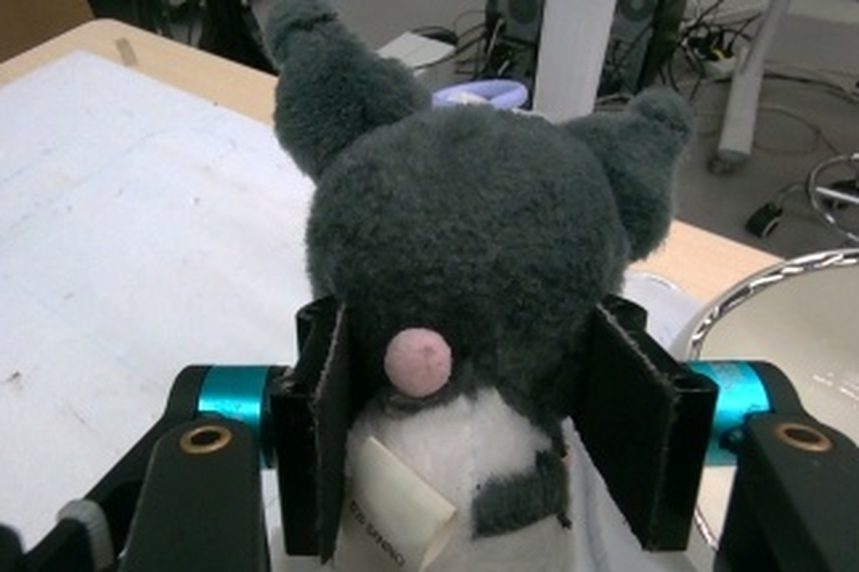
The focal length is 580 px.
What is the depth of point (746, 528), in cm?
7.0
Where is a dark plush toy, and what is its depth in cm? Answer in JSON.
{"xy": [489, 210], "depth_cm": 8.5}
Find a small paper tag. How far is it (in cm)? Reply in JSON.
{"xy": [396, 525], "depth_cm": 8.0}
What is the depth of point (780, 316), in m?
0.209
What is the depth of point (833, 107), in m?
1.547
